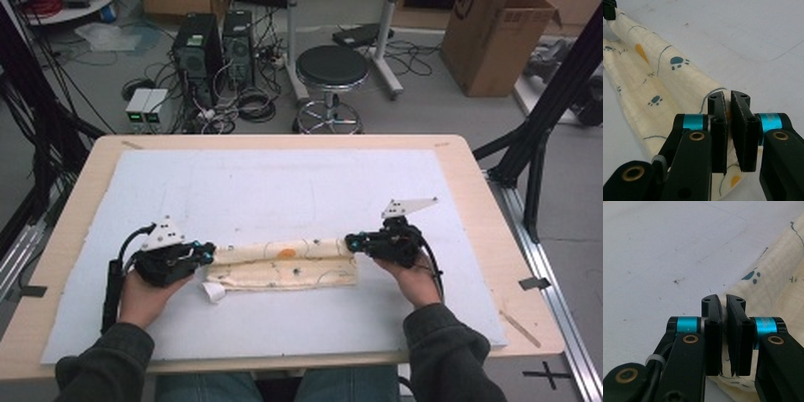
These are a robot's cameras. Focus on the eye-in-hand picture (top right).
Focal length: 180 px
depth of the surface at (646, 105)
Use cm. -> That's 19.9 centimetres.
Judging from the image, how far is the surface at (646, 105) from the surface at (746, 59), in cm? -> That's roughly 12.2 centimetres.
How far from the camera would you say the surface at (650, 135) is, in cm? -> Approximately 16.9 centimetres.
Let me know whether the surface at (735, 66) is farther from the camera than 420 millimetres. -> No
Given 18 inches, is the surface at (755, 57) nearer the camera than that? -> Yes
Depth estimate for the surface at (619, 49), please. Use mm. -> It's 288 millimetres away.
